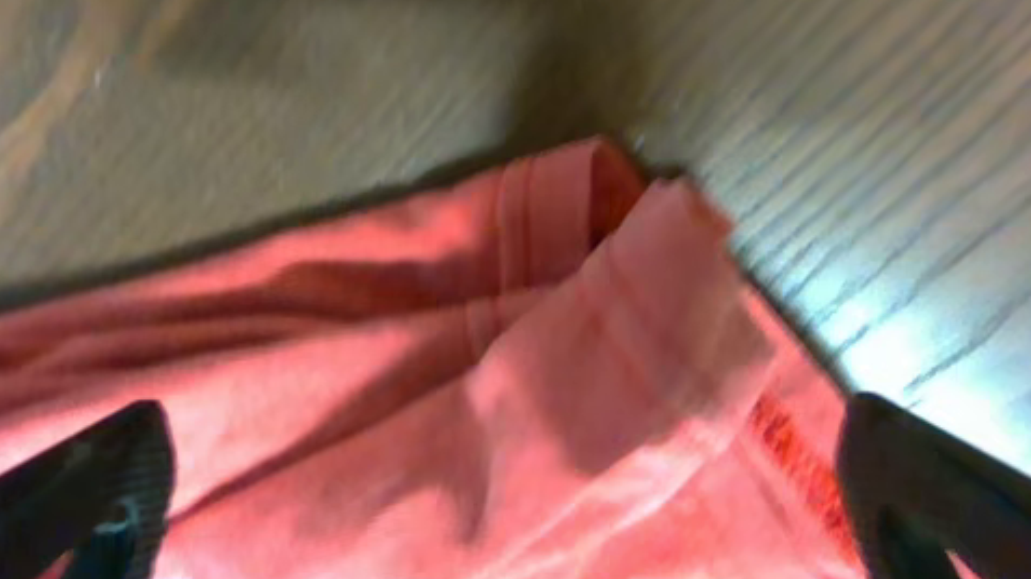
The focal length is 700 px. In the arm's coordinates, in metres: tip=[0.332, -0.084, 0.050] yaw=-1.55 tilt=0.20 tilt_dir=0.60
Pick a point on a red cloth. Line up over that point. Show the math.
Red cloth: at (513, 299)
Spot straight below the gripper: (530, 292)
Offset right in the image ~ -0.004 m
Offset up in the image ~ -0.002 m
Image right, in the arm's axes = (cos(yaw), sin(yaw)) = (cos(-1.55), sin(-1.55)) = (0.021, -1.000)
Image up, in the arm's axes = (-sin(yaw), cos(yaw)) = (1.000, 0.021)
Move = offset right * image right + offset up * image up = -0.004 * (0.021, -1.000) + (-0.002) * (1.000, 0.021) = (-0.002, 0.004) m
New position = tip + move = (0.332, -0.084) + (-0.002, 0.004) = (0.330, -0.080) m
Distance to move = sqrt((-0.002)**2 + 0.004**2) = 0.004 m
Lined up before the move (within 0.02 m)? 0.004 < 0.02, so yes
